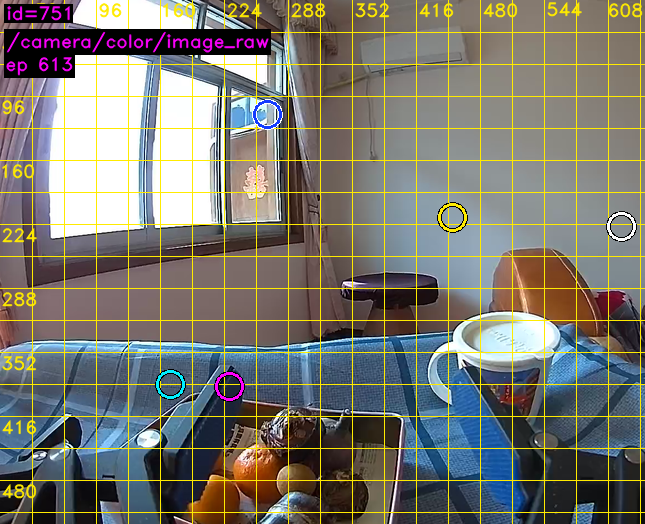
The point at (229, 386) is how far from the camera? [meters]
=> 0.11 m
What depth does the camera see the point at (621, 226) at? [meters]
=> 1.68 m
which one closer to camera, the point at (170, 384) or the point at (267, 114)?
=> The point at (170, 384)
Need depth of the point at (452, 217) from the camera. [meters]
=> 2.26 m
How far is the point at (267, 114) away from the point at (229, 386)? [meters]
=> 2.42 m
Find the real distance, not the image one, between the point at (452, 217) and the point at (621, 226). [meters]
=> 1.31 m
